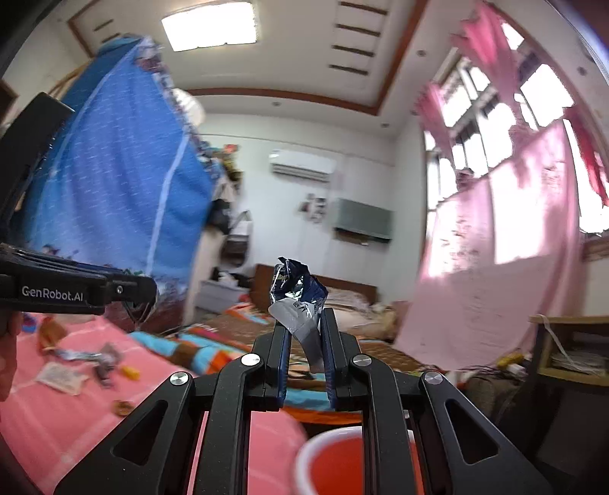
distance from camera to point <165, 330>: 1.5 m
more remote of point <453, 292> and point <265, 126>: Point <265, 126>
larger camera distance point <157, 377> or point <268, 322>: Point <268, 322>
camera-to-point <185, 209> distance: 1.5 m
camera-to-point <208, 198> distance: 1.9 m
